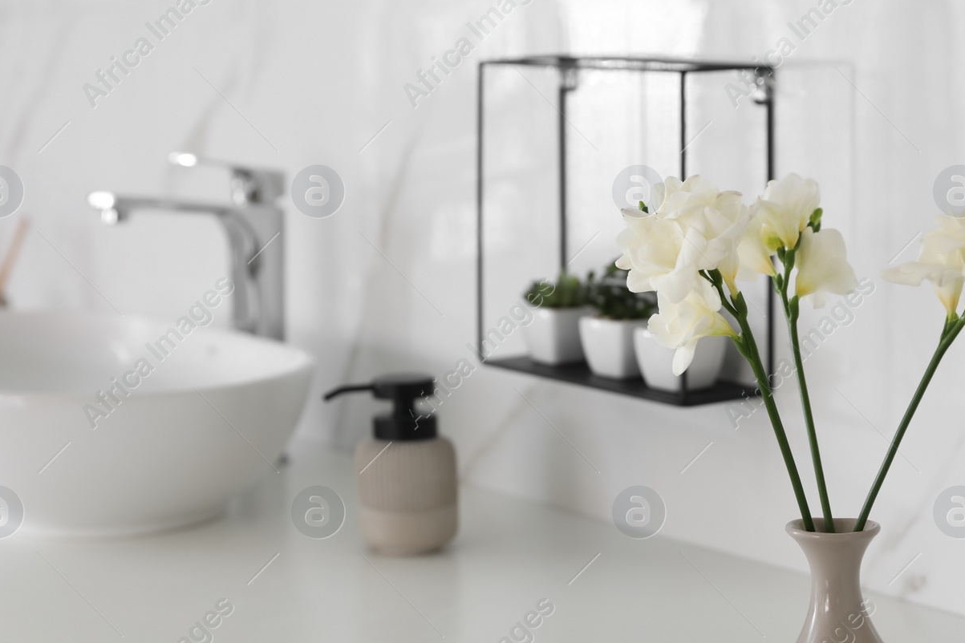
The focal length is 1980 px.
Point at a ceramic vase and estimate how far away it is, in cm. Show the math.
Pixel: (666, 357)
Edges: (636, 357), (722, 365)
Size in pixels = √((722 − 636)² + (365 − 357)²) = 86 px
True size ≈ 6.4 cm
Depth = focal length × true size ÷ size in pixels = 1980 × 6.4 ÷ 86 = 147.3 cm
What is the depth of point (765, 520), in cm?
151.3
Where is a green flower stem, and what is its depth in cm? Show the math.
Pixel: (808, 407)
Edges: (787, 271), (831, 533)
Size in pixels = √((831 − 787)² + (533 − 271)²) = 266 px
True size ≈ 15.6 cm
Depth = focal length × true size ÷ size in pixels = 1980 × 15.6 ÷ 266 = 116.1 cm
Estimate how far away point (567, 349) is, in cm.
156.4
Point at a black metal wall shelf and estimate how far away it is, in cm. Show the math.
Pixel: (565, 90)
Edges: (611, 390), (624, 57)
Size in pixels = √((624 − 611)² + (390 − 57)²) = 333 px
True size ≈ 25.4 cm
Depth = focal length × true size ÷ size in pixels = 1980 × 25.4 ÷ 333 = 151.0 cm
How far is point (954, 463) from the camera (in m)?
1.387
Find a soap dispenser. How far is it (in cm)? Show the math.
Pixel: (405, 471)
Edges: (393, 374), (414, 553)
Size in pixels = √((414 − 393)² + (553 − 374)²) = 180 px
True size ≈ 14.0 cm
Depth = focal length × true size ÷ size in pixels = 1980 × 14.0 ÷ 180 = 154.0 cm
